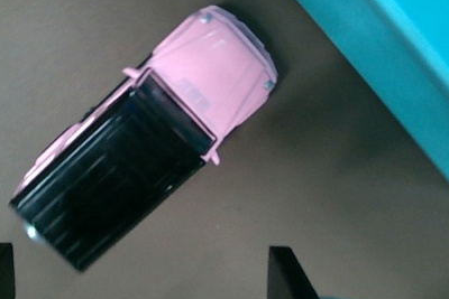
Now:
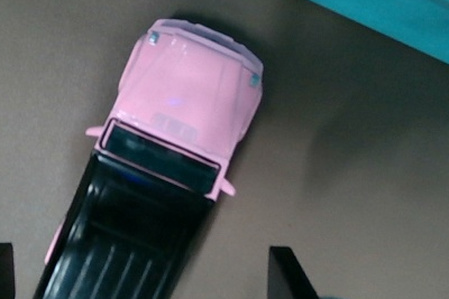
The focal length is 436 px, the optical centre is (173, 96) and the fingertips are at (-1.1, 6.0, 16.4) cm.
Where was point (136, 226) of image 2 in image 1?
[140, 158]
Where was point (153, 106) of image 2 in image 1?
[184, 72]
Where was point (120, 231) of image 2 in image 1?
[125, 156]
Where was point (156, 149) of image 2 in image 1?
[173, 105]
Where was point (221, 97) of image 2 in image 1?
[239, 87]
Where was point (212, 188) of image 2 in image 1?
[206, 153]
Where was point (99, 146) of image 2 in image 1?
[134, 85]
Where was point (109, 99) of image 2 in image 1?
[141, 49]
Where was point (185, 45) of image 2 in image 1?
[228, 35]
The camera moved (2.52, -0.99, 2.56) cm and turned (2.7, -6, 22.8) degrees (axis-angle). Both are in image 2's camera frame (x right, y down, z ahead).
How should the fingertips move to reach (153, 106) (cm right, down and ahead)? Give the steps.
In image 1: (184, 72)
Lens distortion: small
Without the rotation = (184, 72) rotated by (-2.7, 6, -22.8) degrees = (223, 81)
Disparity in x = 223 - 153 = 70 px
Pixels from centre = 223 - 173 = 50 px
Depth = (focal length · move right - pixels from centre · move ahead) / disparity = (436 · 2.52 - 50 · 2.56) / 70 = (1098.72 - 128) / 70 = 970.72 / 70 = 13.9 cm
Right of the camera = (x - centre x) · depth / focal length = (153 - 173) · 13.9 / 436 = -0.6 cm
Down from the camera = (y - centre y) · depth / focal length = (106 - 96) · 13.9 / 436 = 0.3 cm
Offset = (right, down, depth) - fingertips = (-0.6, 0.3, 13.9) - (-1.1, 6.0, 16.4) = (0.5, -5.7, -2.5) cm
Between the fingers? no
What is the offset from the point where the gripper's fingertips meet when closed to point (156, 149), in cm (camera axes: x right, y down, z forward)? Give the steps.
In image 1: (173, 105)
Lens distortion: small
Without the rotation = (173, 105) rotated by (-2.7, 6, -22.8) degrees = (225, 115)
Disparity in x = 225 - 156 = 69 px
Pixels from centre = 225 - 173 = 52 px
Depth = (focal length · move right - pixels from centre · move ahead) / disparity = (436 · 2.52 - 52 · 2.56) / 69 = (1098.72 - 133.12) / 69 = 965.6 / 69 = 14.0 cm
Right of the camera = (x - centre x) · depth / focal length = (156 - 173) · 14.0 / 436 = -0.5 cm
Down from the camera = (y - centre y) · depth / focal length = (149 - 96) · 14.0 / 436 = 1.7 cm
Offset = (right, down, depth) - fingertips = (-0.5, 1.7, 14.0) - (-1.1, 6.0, 16.4) = (0.6, -4.3, -2.4) cm
Between the fingers? no
